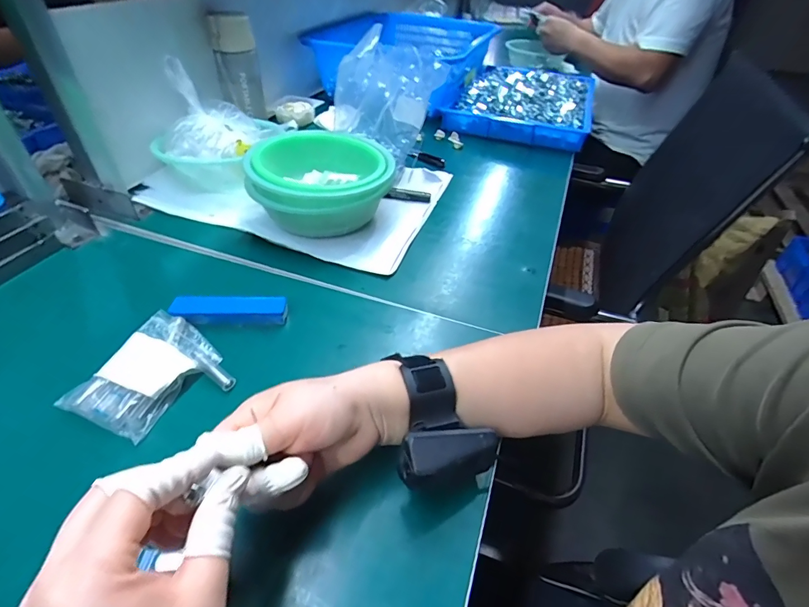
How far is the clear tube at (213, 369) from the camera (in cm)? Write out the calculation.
Edge pixels: (200, 356), (233, 387)
True size ≈ 4.1 cm
Size in the image = sqrt((233 - 200)^2 + (387 - 356)^2) = 45 px
Focal length ≈ 410 px
Depth = focal length * true size / size in the image = 410 * 4.1 / 45 = 37.4 cm
